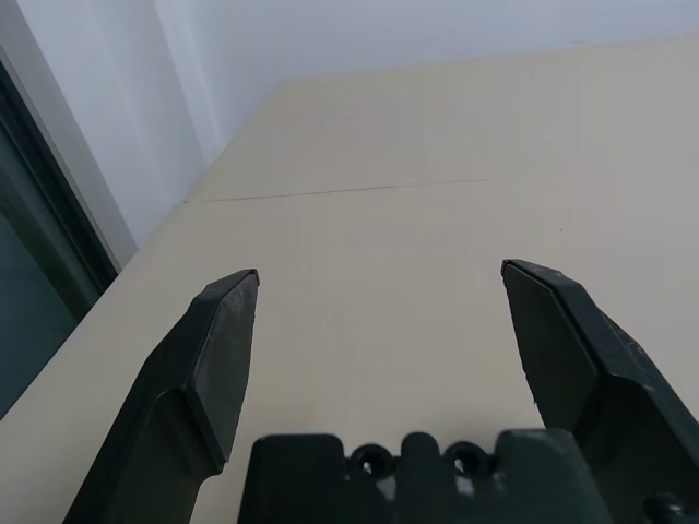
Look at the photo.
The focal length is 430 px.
**Question:** Please tell me the depth of point (665,411) as seen from the camera. In centimeters, please. No need to be exact. Say it as you would aloud.
**Answer:** seven centimetres

**Question:** Please tell me the depth of point (267,457) as seen from the camera. In centimeters, please. No need to be exact. Say it as you would aloud.
**Answer:** six centimetres

**Question:** Please tell me the depth of point (470,501) as seen from the camera. In centimeters, please. No need to be exact. Say it as you would aloud.
**Answer:** six centimetres

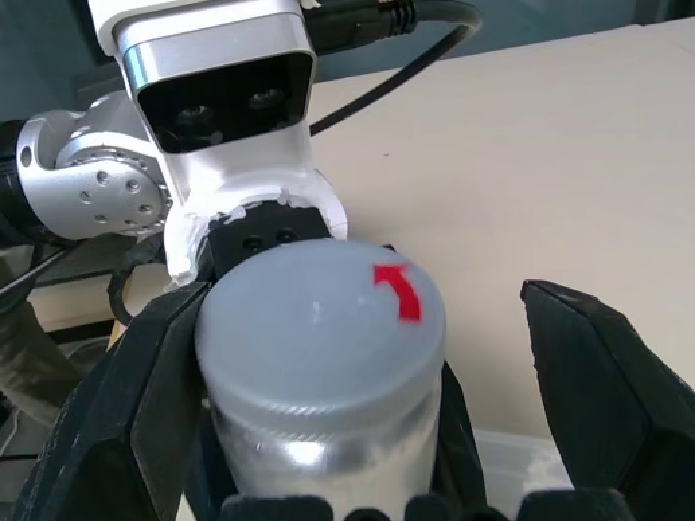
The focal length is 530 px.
**Question:** Please tell me the depth of point (619,446) as seen from the camera. In centimeters, please. No need to be exact. Say it as you would aloud.
**Answer:** eight centimetres

**Question:** Please tell me the depth of point (183,171) as seen from the camera. In centimeters, please. No need to be exact. Say it as you would aloud.
**Answer:** seventeen centimetres

**Question:** Please tell me the depth of point (300,412) as seen from the camera. In centimeters, please. No need to be exact. Say it as you would aloud.
**Answer:** nine centimetres

